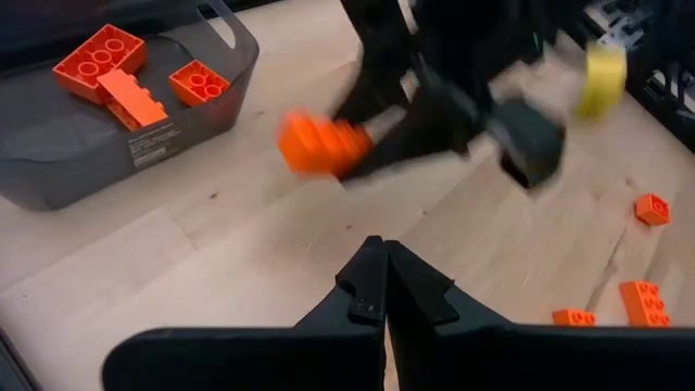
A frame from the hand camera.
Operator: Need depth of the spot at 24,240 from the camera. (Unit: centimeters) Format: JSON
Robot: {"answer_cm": 23.6}
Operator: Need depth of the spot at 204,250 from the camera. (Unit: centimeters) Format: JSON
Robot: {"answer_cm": 27.2}
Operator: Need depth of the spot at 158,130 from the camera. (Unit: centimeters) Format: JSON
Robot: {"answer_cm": 25.0}
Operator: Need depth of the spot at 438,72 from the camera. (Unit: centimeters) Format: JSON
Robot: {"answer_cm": 19.3}
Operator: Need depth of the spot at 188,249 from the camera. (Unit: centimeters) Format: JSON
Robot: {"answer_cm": 26.8}
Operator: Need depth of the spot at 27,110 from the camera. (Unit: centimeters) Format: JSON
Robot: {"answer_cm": 27.2}
